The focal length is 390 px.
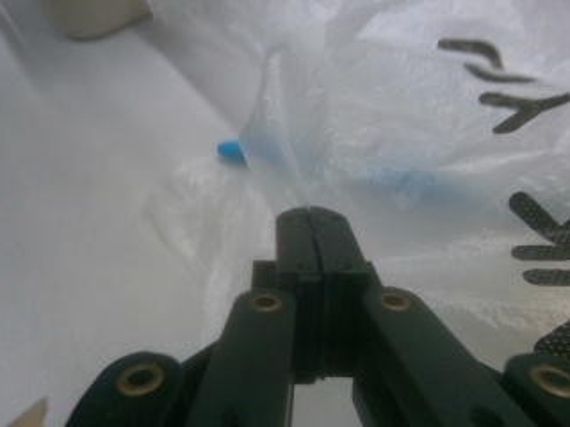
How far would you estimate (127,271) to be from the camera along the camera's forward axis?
0.187 metres

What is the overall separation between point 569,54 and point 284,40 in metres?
0.190

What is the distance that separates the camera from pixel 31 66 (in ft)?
0.858

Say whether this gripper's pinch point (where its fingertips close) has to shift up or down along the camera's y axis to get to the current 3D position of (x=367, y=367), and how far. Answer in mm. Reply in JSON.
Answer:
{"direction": "down", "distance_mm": 22}

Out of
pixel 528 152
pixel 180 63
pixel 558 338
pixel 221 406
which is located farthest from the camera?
pixel 180 63

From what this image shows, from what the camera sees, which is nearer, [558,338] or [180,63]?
[558,338]

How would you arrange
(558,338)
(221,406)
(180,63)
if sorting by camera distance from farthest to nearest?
(180,63) → (558,338) → (221,406)

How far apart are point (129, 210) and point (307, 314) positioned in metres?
0.154

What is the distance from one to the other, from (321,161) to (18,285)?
0.166 meters

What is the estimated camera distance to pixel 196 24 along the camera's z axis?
28.1 centimetres

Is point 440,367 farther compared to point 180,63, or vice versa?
point 180,63

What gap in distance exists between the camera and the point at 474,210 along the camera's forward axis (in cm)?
20.1

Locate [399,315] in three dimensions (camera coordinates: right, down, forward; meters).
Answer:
(0.020, 0.018, 0.067)

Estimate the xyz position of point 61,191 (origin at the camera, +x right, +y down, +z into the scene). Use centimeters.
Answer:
(-12.4, -1.2, 21.0)

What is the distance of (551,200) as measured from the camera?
204 mm

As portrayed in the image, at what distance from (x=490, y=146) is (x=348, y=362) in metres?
0.186

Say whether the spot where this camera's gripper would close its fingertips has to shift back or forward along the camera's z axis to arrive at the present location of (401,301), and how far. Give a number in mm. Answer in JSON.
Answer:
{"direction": "back", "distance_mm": 40}

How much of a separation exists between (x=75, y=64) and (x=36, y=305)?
17.0 centimetres

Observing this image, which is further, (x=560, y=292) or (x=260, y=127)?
(x=260, y=127)

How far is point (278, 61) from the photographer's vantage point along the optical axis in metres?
0.256

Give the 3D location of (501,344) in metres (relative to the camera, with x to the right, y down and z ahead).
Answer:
(0.093, 0.056, 0.168)

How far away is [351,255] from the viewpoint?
3.35 inches

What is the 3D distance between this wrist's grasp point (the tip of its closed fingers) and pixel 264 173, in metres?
0.099

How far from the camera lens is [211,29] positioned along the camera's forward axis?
278 mm

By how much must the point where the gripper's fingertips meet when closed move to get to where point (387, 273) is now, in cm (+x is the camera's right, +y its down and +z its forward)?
(4.3, 2.2, 7.2)

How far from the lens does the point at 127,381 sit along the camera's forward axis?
0.054m

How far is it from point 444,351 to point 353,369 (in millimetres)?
27
